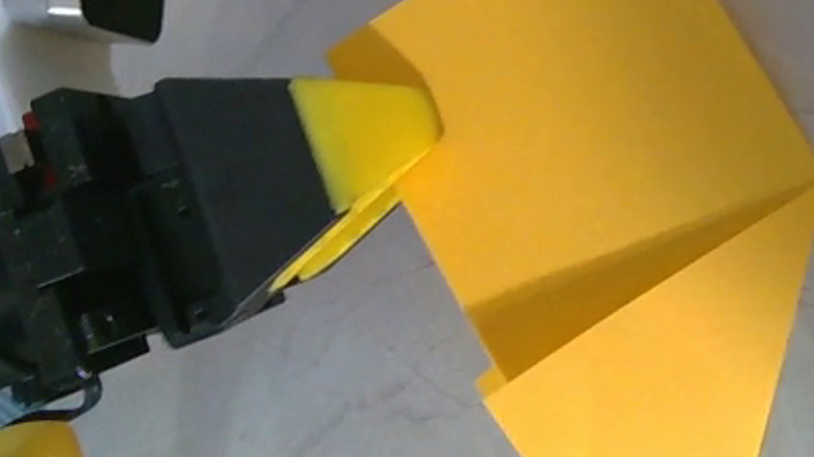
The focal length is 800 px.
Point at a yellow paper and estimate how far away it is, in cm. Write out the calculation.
Location: (613, 202)
Edges: (490, 354), (811, 149)
Span in the image = √((811 - 490)² + (354 - 149)²) = 381 px
Actual span ≈ 9.4 cm
Distance = focal length × actual span / span in the image = 800 × 9.4 / 381 = 19.7 cm
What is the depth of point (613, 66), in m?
0.203
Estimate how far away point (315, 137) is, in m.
0.191
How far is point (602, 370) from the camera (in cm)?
19.9
